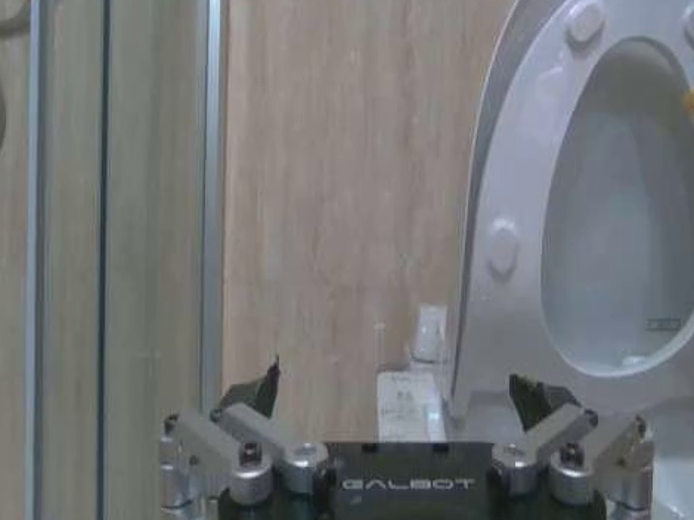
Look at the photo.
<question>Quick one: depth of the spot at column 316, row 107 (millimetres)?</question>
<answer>Maybe 897 millimetres.</answer>
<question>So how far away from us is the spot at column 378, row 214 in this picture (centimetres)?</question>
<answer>89.4 centimetres from the camera.</answer>
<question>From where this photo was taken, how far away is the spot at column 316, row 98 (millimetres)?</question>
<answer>Maybe 897 millimetres.</answer>
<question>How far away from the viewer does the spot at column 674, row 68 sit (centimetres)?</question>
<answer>Estimated at 55.4 centimetres.</answer>
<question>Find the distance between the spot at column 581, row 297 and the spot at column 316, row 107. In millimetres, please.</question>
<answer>Just about 525 millimetres.</answer>
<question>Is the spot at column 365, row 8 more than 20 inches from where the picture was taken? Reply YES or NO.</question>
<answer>YES.</answer>
